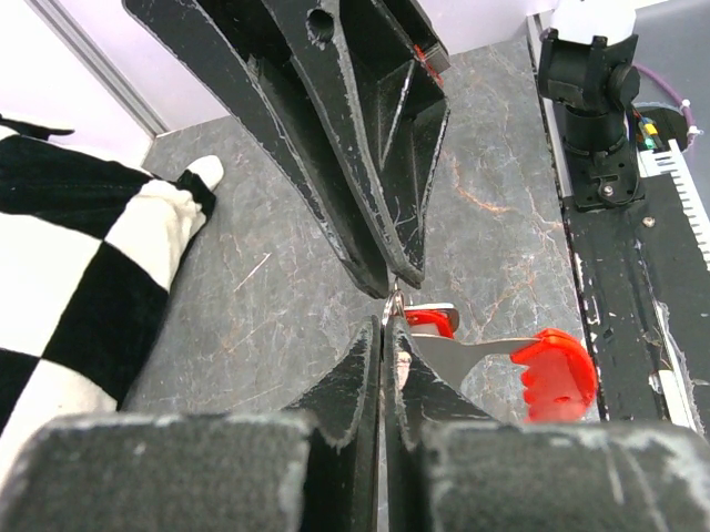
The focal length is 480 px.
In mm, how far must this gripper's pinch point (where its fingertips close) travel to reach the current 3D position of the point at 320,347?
395

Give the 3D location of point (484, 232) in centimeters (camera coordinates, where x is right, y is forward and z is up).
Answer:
(14.7, 53.6, 3.8)

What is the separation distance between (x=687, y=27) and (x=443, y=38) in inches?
13.57

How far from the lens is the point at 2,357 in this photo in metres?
0.461

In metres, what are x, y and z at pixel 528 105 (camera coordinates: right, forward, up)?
(0.232, 0.623, 0.214)

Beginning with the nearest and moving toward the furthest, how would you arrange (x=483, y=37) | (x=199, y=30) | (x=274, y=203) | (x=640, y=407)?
(x=199, y=30), (x=640, y=407), (x=274, y=203), (x=483, y=37)

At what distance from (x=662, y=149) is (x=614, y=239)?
135 mm

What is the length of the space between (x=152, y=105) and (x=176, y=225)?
411 mm

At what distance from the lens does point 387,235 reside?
147mm

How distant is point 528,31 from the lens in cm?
71.9

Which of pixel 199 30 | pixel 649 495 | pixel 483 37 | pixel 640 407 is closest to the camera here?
pixel 649 495

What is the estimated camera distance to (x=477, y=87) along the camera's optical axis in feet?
2.244

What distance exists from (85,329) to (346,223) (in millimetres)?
474

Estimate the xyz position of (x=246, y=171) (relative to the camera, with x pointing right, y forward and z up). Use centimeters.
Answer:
(-17.0, 77.7, 15.1)

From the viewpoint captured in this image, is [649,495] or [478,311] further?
[478,311]

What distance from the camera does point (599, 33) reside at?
0.409m

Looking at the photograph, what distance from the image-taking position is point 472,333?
473mm

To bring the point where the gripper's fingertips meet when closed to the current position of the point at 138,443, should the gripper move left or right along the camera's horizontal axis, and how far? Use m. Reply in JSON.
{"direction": "left", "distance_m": 0.024}

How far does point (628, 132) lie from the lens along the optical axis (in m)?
0.513

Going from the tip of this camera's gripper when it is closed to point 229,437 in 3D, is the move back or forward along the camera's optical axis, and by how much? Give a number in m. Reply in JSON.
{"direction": "back", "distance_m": 0.116}

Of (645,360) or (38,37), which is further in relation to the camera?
(38,37)

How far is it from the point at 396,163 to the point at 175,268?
22.20 inches

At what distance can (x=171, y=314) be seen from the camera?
65.4 cm

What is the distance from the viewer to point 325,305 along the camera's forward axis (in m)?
0.565

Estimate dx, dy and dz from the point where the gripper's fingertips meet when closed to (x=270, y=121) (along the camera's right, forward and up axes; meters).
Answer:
(-0.036, 0.006, 0.065)

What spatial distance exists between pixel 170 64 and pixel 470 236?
65.4 cm

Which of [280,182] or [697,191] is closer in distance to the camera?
[697,191]
